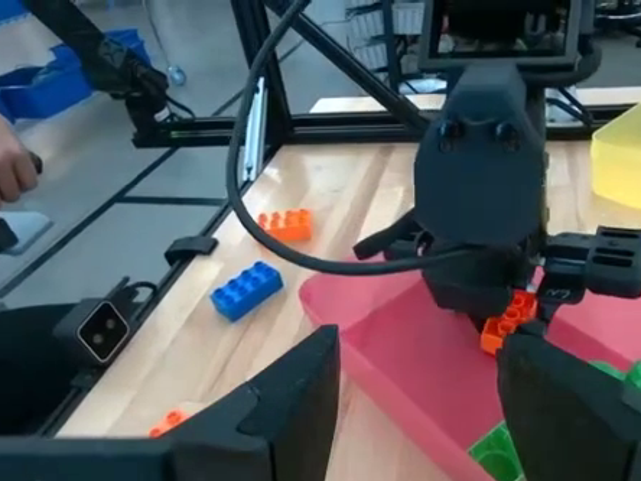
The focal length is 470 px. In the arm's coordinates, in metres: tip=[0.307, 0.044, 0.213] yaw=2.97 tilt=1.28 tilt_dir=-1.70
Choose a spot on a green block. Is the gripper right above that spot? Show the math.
Green block: pixel (491, 449)
Going straight down, the gripper lands: below the picture
Offset right in the picture ≈ 0.037 m
Offset up in the picture ≈ 0.079 m
Picture right, in the arm's axes = (cos(yaw), sin(yaw)) = (cos(2.97), sin(2.97)) = (-0.985, 0.171)
Picture up, in the arm's axes = (-sin(yaw), cos(yaw)) = (-0.171, -0.985)
Move = offset right × picture right + offset up × picture up = 0.037 × (-0.985, 0.171) + 0.079 × (-0.171, -0.985) = (-0.050, -0.071) m
Target = tip + move = (0.307, 0.044) + (-0.050, -0.071) = (0.257, -0.027) m
Distance to move = √((-0.050)² + (-0.071)²) = 0.087 m
Lined up (within 0.02 m)? 0.087 ≥ 0.02, so no
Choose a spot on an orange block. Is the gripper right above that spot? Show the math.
Orange block: pixel (523, 311)
Going straight down, the gripper lands: below the picture
Offset right in the picture ≈ 0.079 m
Offset up in the picture ≈ 0.177 m
Picture right, in the arm's axes = (cos(yaw), sin(yaw)) = (cos(2.97), sin(2.97)) = (-0.985, 0.171)
Picture up, in the arm's axes = (-sin(yaw), cos(yaw)) = (-0.171, -0.985)
Move = offset right × picture right + offset up × picture up = 0.079 × (-0.985, 0.171) + 0.177 × (-0.171, -0.985) = (-0.108, -0.161) m
Target = tip + move = (0.307, 0.044) + (-0.108, -0.161) = (0.199, -0.117) m
Distance to move = √((-0.108)² + (-0.161)²) = 0.194 m
Lined up (within 0.02 m)? 0.194 ≥ 0.02, so no
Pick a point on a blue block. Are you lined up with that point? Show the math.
Blue block: pixel (238, 296)
Going straight down, the gripper lands: below the picture
Offset right in the picture ≈ -0.167 m
Offset up in the picture ≈ 0.261 m
Picture right, in the arm's axes = (cos(yaw), sin(yaw)) = (cos(2.97), sin(2.97)) = (-0.985, 0.171)
Picture up, in the arm's axes = (-sin(yaw), cos(yaw)) = (-0.171, -0.985)
Move = offset right × picture right + offset up × picture up = -0.167 × (-0.985, 0.171) + 0.261 × (-0.171, -0.985) = (0.120, -0.286) m
Target = tip + move = (0.307, 0.044) + (0.120, -0.286) = (0.427, -0.242) m
Distance to move = √(0.120² + (-0.286)²) = 0.310 m
Lined up (within 0.02 m)? 0.310 ≥ 0.02, so no
